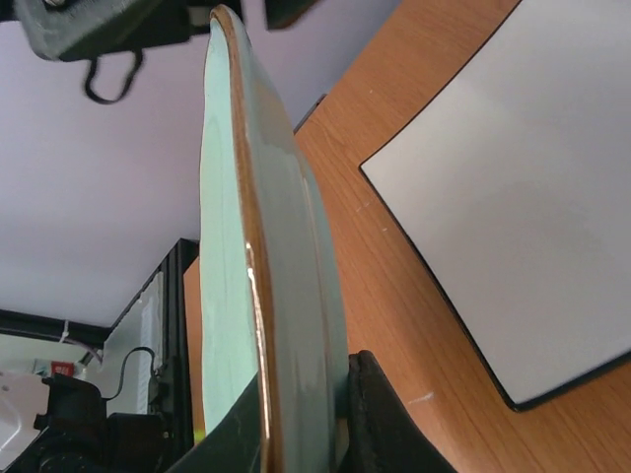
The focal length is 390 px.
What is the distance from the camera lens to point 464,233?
0.242m

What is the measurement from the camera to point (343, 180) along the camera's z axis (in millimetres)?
378

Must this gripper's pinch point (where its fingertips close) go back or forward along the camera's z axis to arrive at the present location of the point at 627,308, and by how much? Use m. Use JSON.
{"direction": "forward", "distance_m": 0.071}

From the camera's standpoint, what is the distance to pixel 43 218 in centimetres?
55.1

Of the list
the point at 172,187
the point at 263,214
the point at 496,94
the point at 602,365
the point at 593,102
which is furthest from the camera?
the point at 172,187

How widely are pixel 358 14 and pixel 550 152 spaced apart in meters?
0.348

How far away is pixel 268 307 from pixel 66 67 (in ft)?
1.627

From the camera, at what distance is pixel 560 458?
7.15 inches

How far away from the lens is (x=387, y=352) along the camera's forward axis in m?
0.273

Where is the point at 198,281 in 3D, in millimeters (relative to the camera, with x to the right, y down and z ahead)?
(-164, 66, 543)

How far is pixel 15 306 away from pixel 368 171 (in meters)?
0.671

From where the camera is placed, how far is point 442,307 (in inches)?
9.97

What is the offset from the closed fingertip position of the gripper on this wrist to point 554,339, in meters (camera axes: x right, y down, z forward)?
(0.112, 0.017, 0.085)

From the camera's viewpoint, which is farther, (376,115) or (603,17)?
(376,115)

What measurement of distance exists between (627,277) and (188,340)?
0.470 m

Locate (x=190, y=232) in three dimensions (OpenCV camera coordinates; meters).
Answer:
(-0.206, -0.004, 0.638)

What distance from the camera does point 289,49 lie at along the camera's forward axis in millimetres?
479

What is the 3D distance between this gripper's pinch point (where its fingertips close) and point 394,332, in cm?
19.1

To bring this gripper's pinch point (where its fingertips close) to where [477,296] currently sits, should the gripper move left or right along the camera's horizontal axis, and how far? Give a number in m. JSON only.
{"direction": "right", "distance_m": 0.091}

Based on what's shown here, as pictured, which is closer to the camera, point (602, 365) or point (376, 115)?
point (602, 365)

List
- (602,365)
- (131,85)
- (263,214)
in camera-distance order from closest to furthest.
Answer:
(263,214), (602,365), (131,85)

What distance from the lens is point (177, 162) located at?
0.546 metres

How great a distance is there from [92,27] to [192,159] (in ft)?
1.390

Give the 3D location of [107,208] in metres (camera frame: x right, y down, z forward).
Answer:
(-0.306, -0.039, 0.567)

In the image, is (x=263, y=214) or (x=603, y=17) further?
(x=603, y=17)

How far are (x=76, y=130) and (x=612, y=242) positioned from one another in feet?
1.799

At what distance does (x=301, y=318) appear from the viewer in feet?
0.237
